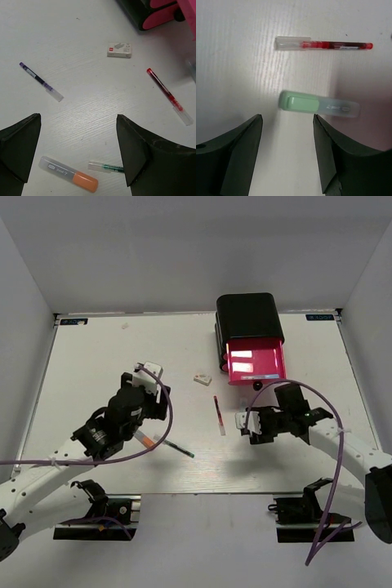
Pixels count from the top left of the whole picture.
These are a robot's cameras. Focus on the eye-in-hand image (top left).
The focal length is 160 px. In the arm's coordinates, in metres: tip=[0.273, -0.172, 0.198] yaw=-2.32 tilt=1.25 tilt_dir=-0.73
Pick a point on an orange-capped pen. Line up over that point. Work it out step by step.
Orange-capped pen: at (67, 173)
Where the gripper would land: (85, 140)
Offset right in the picture ≈ -0.035 m
Offset up in the picture ≈ -0.062 m
Picture right, in the arm's axes = (cos(yaw), sin(yaw)) = (cos(-2.32), sin(-2.32)) = (-0.681, -0.732)
Picture up, in the arm's axes = (-sin(yaw), cos(yaw)) = (0.732, -0.681)
Move = offset right · picture right + offset up · picture up = -0.035 · (-0.681, -0.732) + (-0.062) · (0.732, -0.681) = (-0.022, 0.068) m
Goal = tip + move = (0.273, -0.172) + (-0.022, 0.068) = (0.251, -0.104) m
Distance to move = √((-0.022)² + 0.068²) = 0.071 m
Already lined up (within 0.02 m)? 0.071 ≥ 0.02, so no
